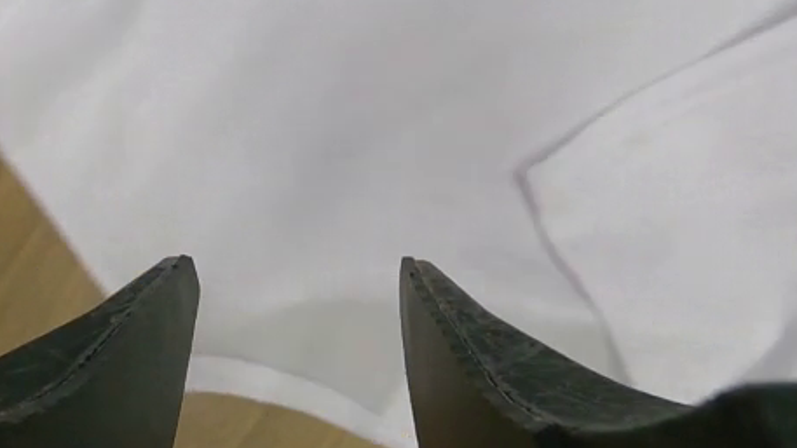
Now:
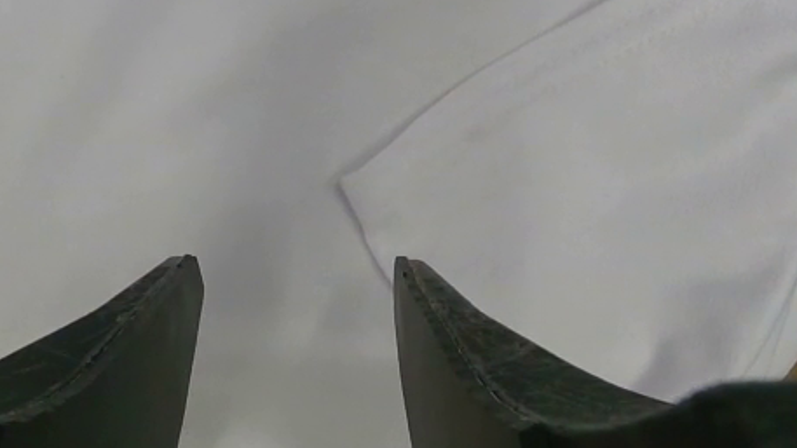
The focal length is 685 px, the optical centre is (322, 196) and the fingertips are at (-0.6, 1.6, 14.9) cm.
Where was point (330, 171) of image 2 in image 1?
[513, 166]
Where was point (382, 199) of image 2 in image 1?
[557, 189]
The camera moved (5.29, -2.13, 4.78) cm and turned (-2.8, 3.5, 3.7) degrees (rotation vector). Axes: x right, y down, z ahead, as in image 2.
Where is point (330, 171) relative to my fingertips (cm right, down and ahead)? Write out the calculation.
In image 1: (513, 166)
Lens distortion: small
Corrected for the turn = (513, 166) rotated by (2.8, -3.5, -3.7) degrees = (466, 122)
Disparity in x = 466 − 330 = 136 px
Pixels from centre = 466 − 322 = 144 px
Depth = (focal length × move right − pixels from centre × move ahead) / disparity = (685 × 5.29 − 144 × 4.78) / 136 = (3623.65 − 688.32) / 136 = 2935.33 / 136 = 21.6 cm
Right of the camera = (x − centre x) × depth / focal length = (330 − 322) × 21.6 / 685 = 0.3 cm
Down from the camera = (y − centre y) × depth / focal length = (171 − 196) × 21.6 / 685 = -0.8 cm
From the fingertips = (right, down, depth) − fingertips = (0.3, -0.8, 21.6) − (-0.6, 1.6, 14.9) = (0.9, -2.4, 6.7) cm
Between the fingers? no
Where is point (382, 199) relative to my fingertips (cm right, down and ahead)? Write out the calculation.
In image 1: (557, 189)
Lens distortion: small
Corrected for the turn = (557, 189) rotated by (2.8, -3.5, -3.7) degrees = (510, 142)
Disparity in x = 510 − 382 = 128 px
Pixels from centre = 510 − 322 = 188 px
Depth = (focal length × move right − pixels from centre × move ahead) / disparity = (685 × 5.29 − 188 × 4.78) / 128 = (3623.65 − 898.64) / 128 = 2725.01 / 128 = 21.3 cm
Right of the camera = (x − centre x) × depth / focal length = (382 − 322) × 21.3 / 685 = 1.9 cm
Down from the camera = (y − centre y) × depth / focal length = (199 − 196) × 21.3 / 685 = 0.1 cm
From the fingertips = (right, down, depth) − fingertips = (1.9, 0.1, 21.3) − (-0.6, 1.6, 14.9) = (2.5, -1.5, 6.4) cm
Between the fingers? no
